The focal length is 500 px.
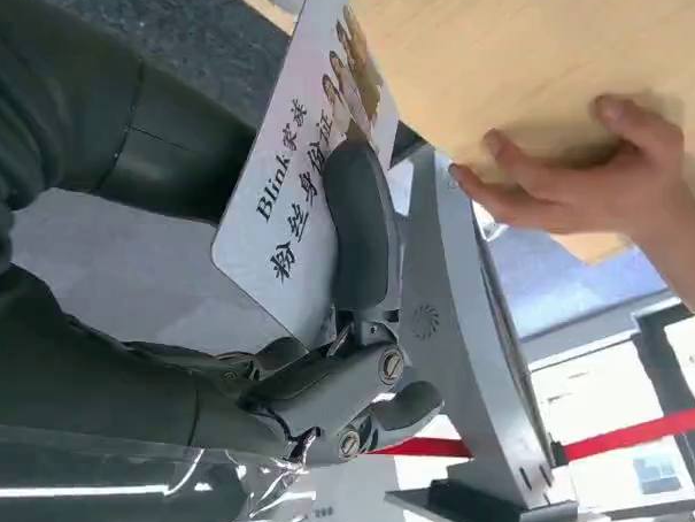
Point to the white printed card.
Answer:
(299, 181)

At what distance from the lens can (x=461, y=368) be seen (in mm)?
1219

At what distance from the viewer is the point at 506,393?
126.5 cm

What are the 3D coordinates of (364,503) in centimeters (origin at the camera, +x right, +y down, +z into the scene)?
(11.3, 157.2, 320.5)

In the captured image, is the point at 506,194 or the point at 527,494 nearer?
the point at 506,194

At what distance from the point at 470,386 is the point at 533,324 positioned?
239.7 centimetres

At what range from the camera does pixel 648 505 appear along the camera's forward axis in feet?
10.067

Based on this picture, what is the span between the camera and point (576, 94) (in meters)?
0.305

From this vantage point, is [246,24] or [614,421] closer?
[246,24]

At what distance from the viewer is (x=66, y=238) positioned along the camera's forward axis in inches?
67.32

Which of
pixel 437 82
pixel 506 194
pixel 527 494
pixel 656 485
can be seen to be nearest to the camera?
pixel 437 82

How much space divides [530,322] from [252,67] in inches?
107.30

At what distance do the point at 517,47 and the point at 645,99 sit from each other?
0.384 ft

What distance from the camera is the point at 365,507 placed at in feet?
10.465

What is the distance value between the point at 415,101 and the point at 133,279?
1.922 m

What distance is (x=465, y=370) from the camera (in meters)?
1.208

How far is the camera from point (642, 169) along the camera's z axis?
0.334m

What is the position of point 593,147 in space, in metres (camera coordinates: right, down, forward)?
(0.177, -0.082, 0.353)
